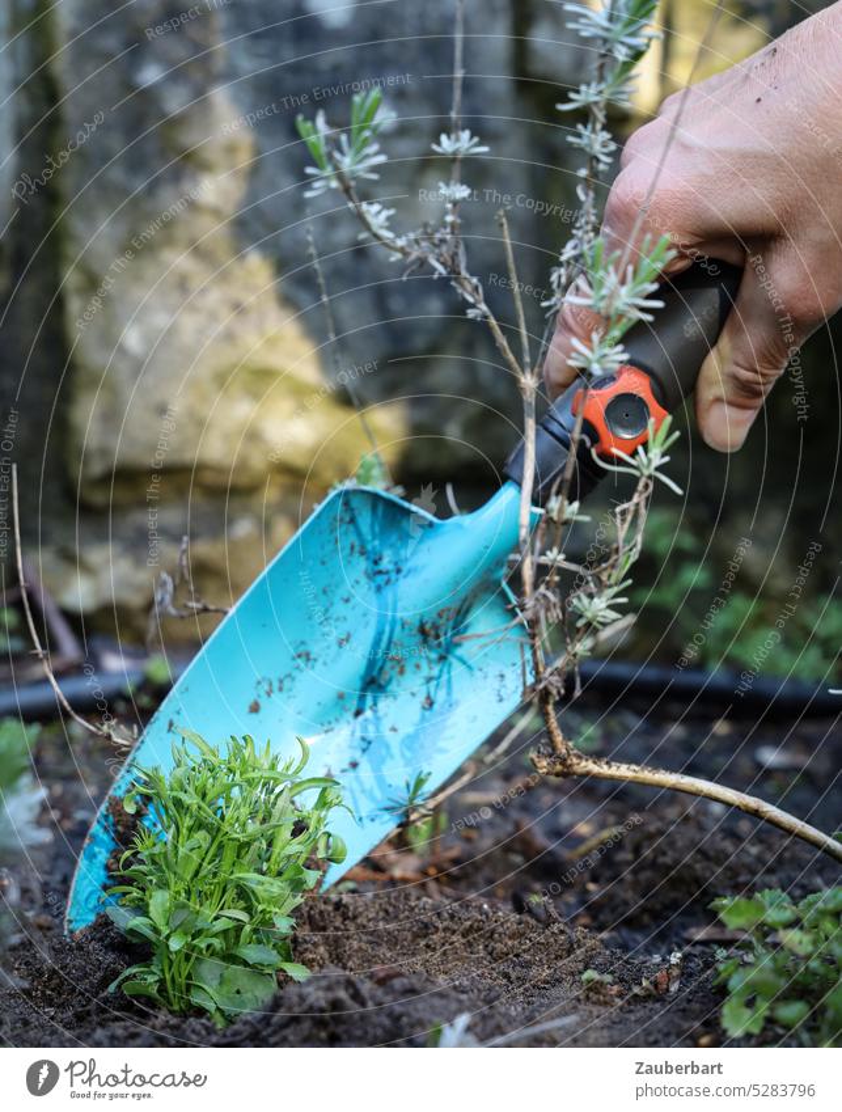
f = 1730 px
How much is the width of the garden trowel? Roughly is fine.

It measures about 9 centimetres.

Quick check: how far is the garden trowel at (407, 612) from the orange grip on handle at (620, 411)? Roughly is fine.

Straight line: 10 centimetres.

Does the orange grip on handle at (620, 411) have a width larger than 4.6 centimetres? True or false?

False

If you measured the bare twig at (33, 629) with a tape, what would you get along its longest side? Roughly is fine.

Looks like 8 centimetres.

